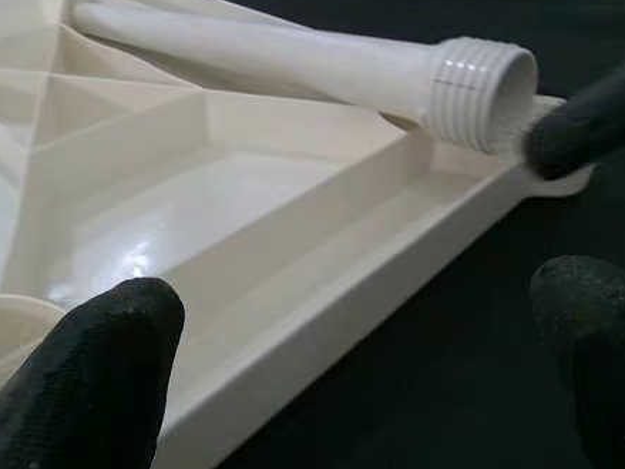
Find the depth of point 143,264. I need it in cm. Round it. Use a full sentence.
The distance between the lens and point 143,264 is 22 cm.
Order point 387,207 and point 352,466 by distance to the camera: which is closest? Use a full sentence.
Between point 387,207 and point 352,466, the one closer to the camera is point 352,466.
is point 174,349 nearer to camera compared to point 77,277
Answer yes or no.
yes
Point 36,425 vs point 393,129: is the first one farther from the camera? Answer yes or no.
no
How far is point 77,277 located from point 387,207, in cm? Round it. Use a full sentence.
The distance separating point 77,277 and point 387,207 is roughly 13 cm.
